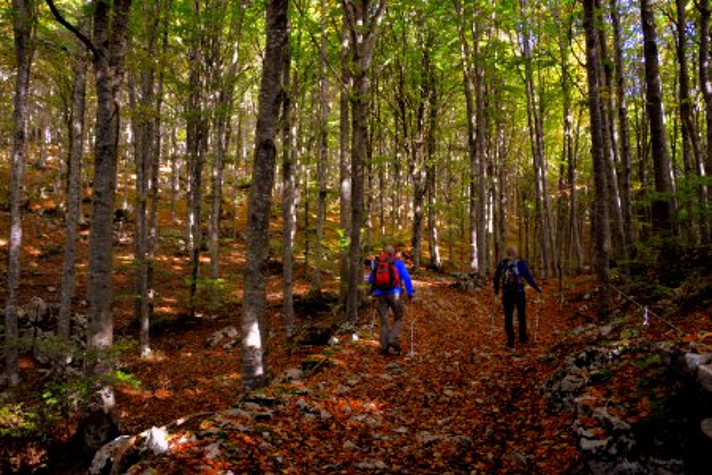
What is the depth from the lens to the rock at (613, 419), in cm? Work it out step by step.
Edges: (594, 408), (627, 429)
Real span across the line of sight ≈ 33.9 cm
Apparent span = sqrt((627 - 594)^2 + (429 - 408)^2) = 39 px
Focal length ≈ 450 px
Distance = focal length * real span / apparent span = 450 * 33.9 / 39 = 391.2 cm
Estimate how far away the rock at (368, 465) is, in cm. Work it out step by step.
Edges: (354, 465), (386, 465)
Real span across the line of sight ≈ 31.8 cm
Apparent span = 386 - 354 = 32 px
Distance = focal length * real span / apparent span = 450 * 31.8 / 32 = 447.2 cm
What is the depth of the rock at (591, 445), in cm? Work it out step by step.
Edges: (579, 442), (607, 444)
Real span across the line of sight ≈ 23.5 cm
Apparent span = sqrt((607 - 579)^2 + (444 - 442)^2) = 28 px
Distance = focal length * real span / apparent span = 450 * 23.5 / 28 = 377.7 cm
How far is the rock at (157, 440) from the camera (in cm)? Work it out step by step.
Edges: (157, 427), (157, 454)
Real span across the line of sight ≈ 26.7 cm
Apparent span = 454 - 427 = 27 px
Distance = focal length * real span / apparent span = 450 * 26.7 / 27 = 445.0 cm
